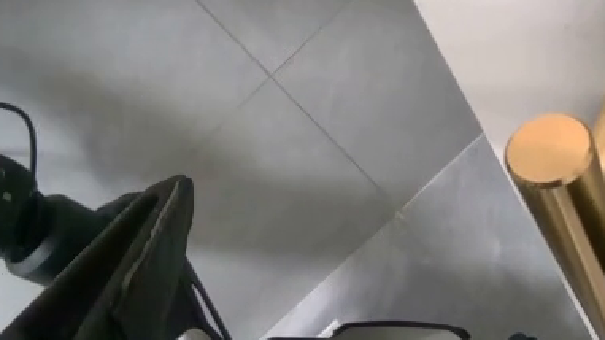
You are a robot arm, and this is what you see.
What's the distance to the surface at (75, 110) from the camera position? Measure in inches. Approx. 23.0 in.
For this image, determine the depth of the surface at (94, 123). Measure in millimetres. Approx. 600 mm.
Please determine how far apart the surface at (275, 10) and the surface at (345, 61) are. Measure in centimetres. Approx. 11.2 cm.
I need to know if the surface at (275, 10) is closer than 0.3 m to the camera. No.
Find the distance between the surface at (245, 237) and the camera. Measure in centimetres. Approx. 78.4 cm.
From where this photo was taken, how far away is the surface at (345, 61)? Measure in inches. Approx. 25.4 in.
